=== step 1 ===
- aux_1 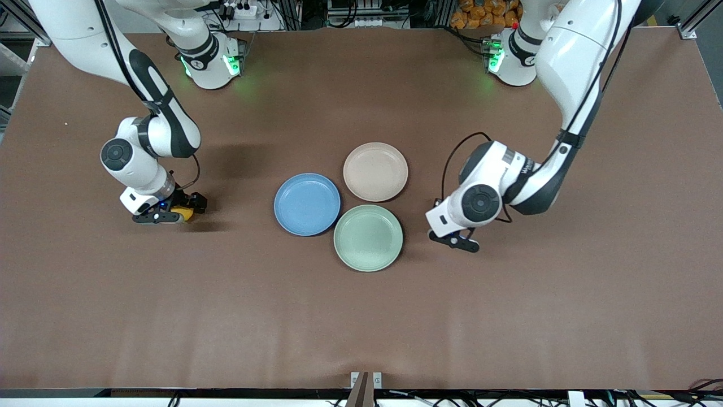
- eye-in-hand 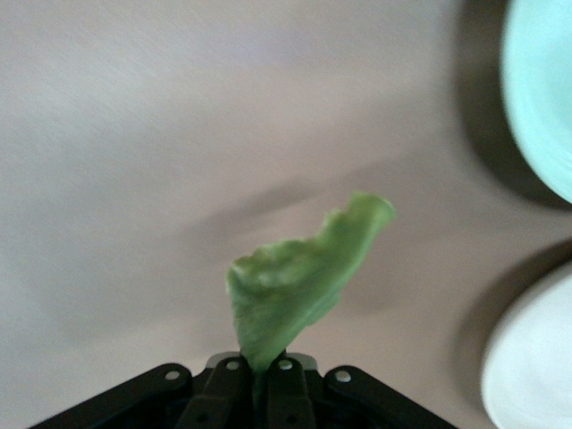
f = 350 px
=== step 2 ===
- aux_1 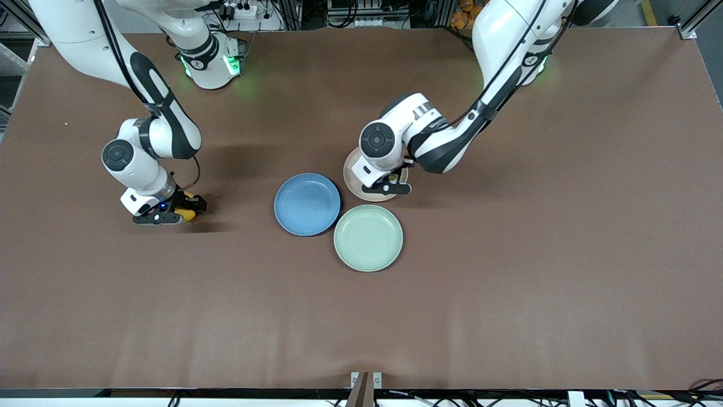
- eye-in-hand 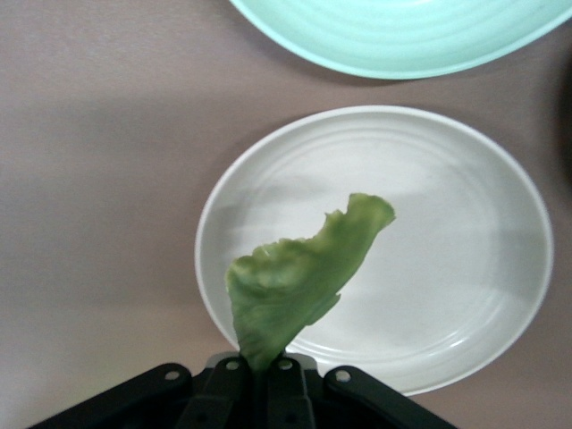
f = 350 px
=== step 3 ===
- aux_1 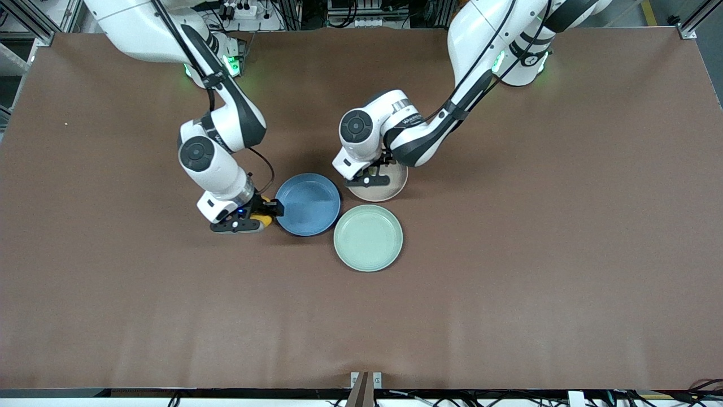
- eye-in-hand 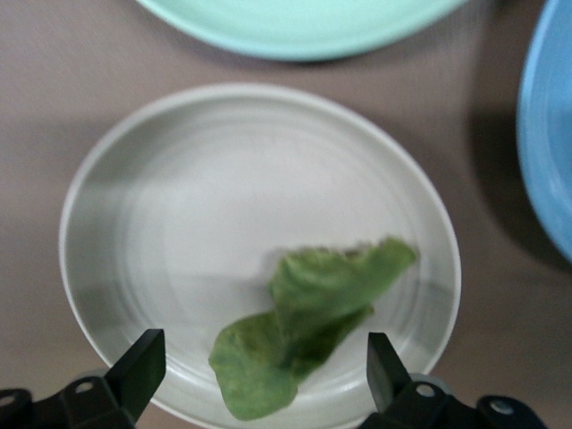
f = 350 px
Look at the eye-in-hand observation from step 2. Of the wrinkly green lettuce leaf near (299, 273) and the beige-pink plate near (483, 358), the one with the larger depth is the beige-pink plate.
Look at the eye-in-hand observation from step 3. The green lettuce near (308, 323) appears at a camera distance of 17 cm.
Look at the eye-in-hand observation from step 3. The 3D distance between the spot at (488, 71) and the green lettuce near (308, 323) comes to 14 cm.
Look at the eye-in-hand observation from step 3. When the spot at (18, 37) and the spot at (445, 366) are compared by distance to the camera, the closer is the spot at (18, 37).
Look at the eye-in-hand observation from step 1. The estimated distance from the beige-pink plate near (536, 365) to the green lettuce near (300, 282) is 24 cm.
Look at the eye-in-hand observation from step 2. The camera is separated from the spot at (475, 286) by 21 cm.
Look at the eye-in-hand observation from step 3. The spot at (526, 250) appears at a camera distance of 17 cm.
